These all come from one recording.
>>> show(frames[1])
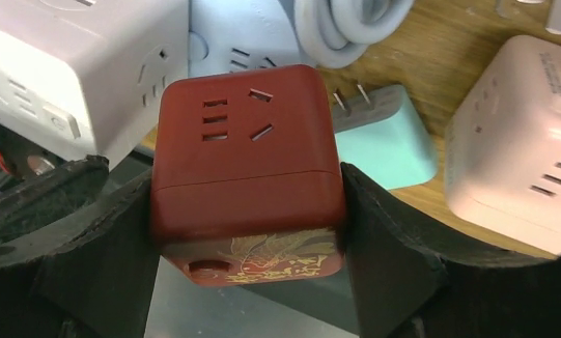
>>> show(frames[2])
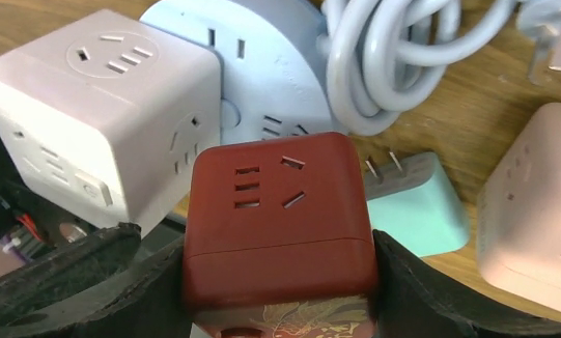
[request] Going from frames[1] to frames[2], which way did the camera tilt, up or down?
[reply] Up.
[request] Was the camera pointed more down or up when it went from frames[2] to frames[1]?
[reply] Down.
